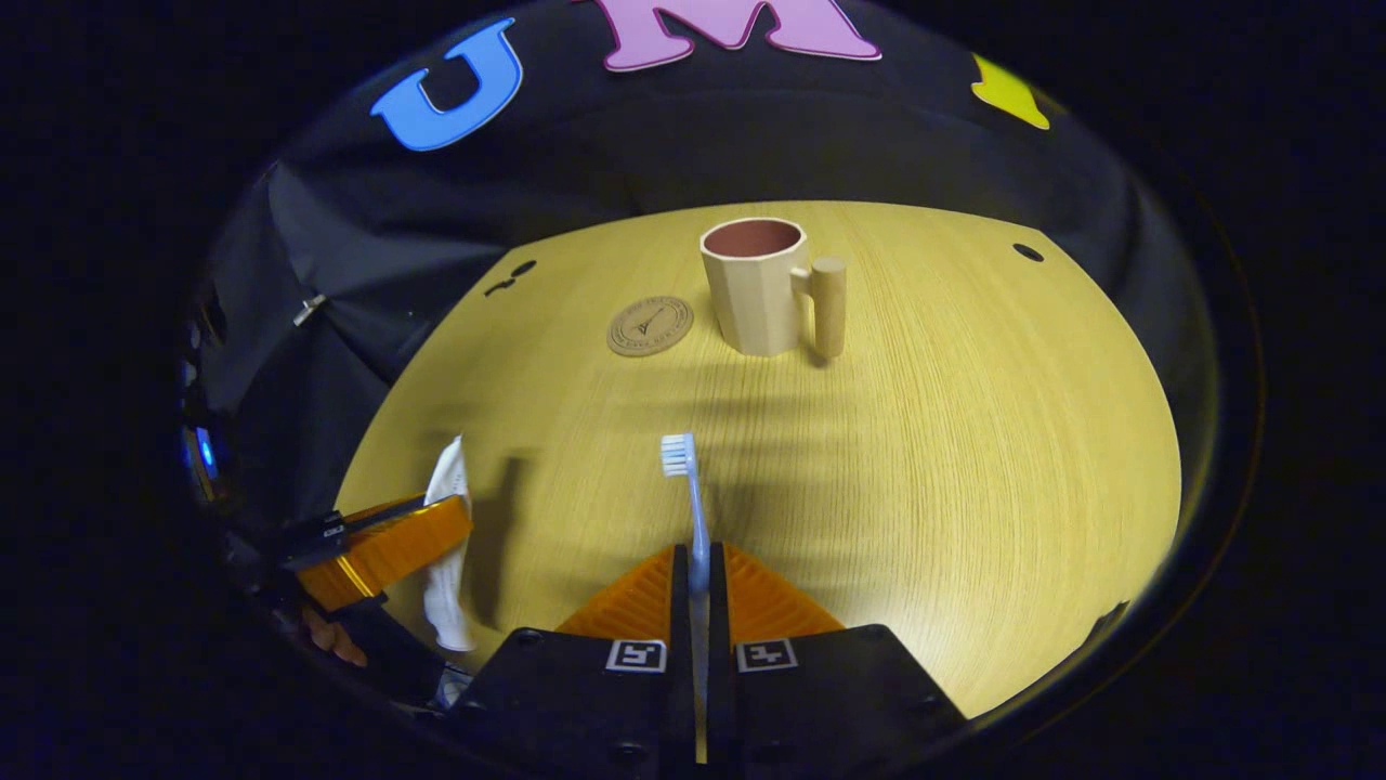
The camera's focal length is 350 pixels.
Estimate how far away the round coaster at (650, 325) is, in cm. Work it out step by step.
True span ≈ 8.4 cm
Edge pixels: (608, 340), (692, 312)
Span in pixels = √((692 − 608)² + (340 − 312)²) = 89 px
Distance = focal length × true span ÷ span in pixels = 350 × 8.4 ÷ 89 = 33.0 cm
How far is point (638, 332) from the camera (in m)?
0.312
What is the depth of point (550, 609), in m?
0.173
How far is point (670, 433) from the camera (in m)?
0.236
